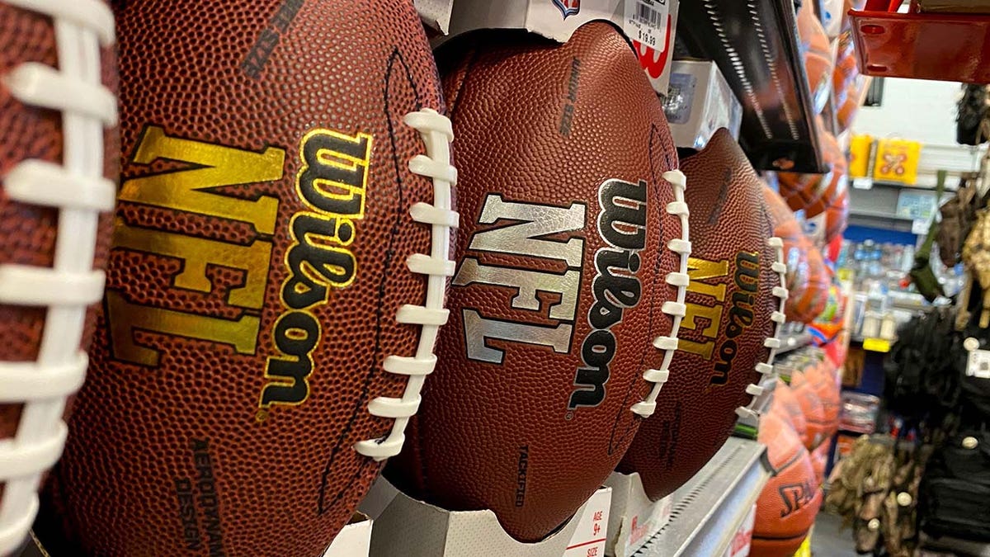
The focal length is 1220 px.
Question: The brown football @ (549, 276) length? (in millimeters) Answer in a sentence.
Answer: Based on the photo, the length of the brown football @ (549, 276) is estimated at 270 mm.

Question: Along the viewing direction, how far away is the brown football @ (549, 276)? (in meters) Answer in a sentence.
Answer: The brown football @ (549, 276) lies at roughly 0.623 m from the camera.

